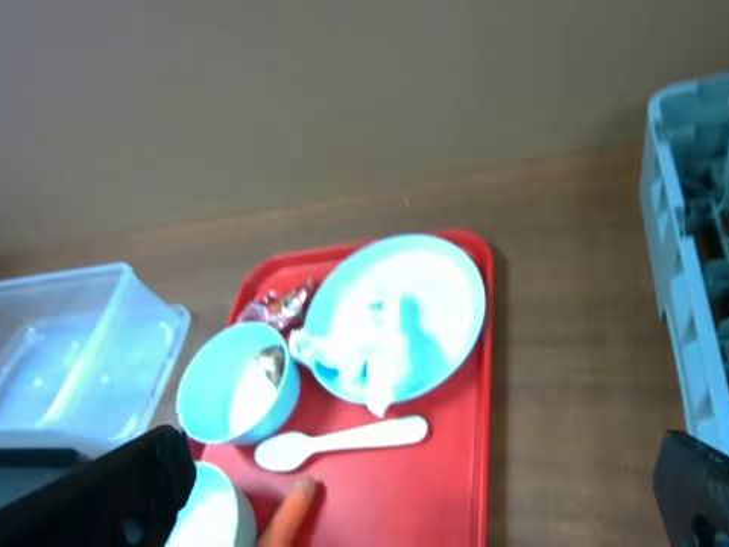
1. how far left-right is the red tray near (x=401, y=496) relative to the hand
(Unit: cm) Tell me briefly.
Maybe 1.5 cm left.
2. how far left-right is the spoon near (x=283, y=450) relative to the hand
(Unit: cm) Tell me briefly.
Maybe 12.2 cm left.
3. how far left-right is the plate near (x=415, y=266) relative to the hand
(Unit: cm) Tell me briefly.
Maybe 0.6 cm left.
4. how far do I still have to push forward to be even with the red tray near (x=401, y=496)
(Unit: cm) Tell me briefly.
That'd be 20.9 cm.
